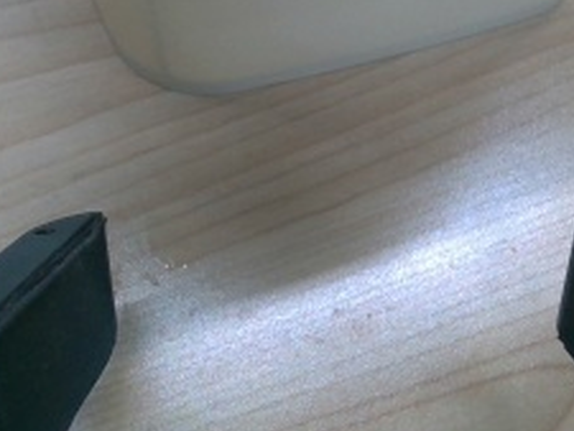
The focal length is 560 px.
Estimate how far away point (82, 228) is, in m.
0.090
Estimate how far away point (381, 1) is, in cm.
13.3
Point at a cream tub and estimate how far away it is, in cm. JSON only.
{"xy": [325, 6], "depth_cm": 12.7}
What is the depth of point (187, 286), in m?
0.122
